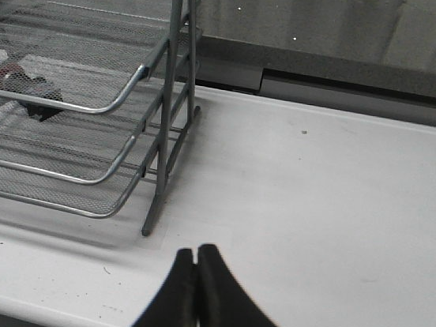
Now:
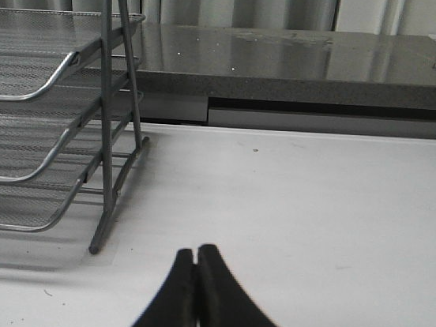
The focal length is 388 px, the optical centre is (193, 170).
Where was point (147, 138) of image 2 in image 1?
[198, 108]
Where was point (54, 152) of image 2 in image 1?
[119, 160]
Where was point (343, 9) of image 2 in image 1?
out of view
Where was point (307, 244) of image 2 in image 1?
[340, 250]
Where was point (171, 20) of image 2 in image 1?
out of view
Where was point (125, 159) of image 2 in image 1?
[177, 135]
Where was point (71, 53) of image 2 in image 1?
[142, 67]
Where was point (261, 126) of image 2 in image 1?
[313, 102]
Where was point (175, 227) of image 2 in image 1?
[219, 215]
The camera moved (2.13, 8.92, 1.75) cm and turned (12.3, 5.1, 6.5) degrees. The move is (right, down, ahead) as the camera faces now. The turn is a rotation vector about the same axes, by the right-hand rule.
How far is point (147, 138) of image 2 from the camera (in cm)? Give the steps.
In image 1: (198, 108)
Lens distortion: small
With the camera's turn undone = (198, 108) rotated by (-12.3, -5.1, -6.5) degrees = (161, 193)
Parallax in y = 193 − 138 = 55 px
Pixels from centre = 193 − 170 = 23 px
Depth = (focal length × move down − pixels from centre × move ahead) / parallax = (388 × 8.92 − 23 × 1.75) / 55 = (3460.96 − 40.25) / 55 = 3420.71 / 55 = 62.2 cm
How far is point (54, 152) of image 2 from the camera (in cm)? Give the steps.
In image 1: (119, 160)
Lens distortion: small
With the camera's turn undone = (119, 160) rotated by (-12.3, -5.1, -6.5) degrees = (85, 256)
Parallax in y = 256 − 152 = 104 px
Pixels from centre = 256 − 170 = 86 px
Depth = (focal length × move down − pixels from centre × move ahead) / parallax = (388 × 8.92 − 86 × 1.75) / 104 = (3460.96 − 150.5) / 104 = 3310.46 / 104 = 31.8 cm
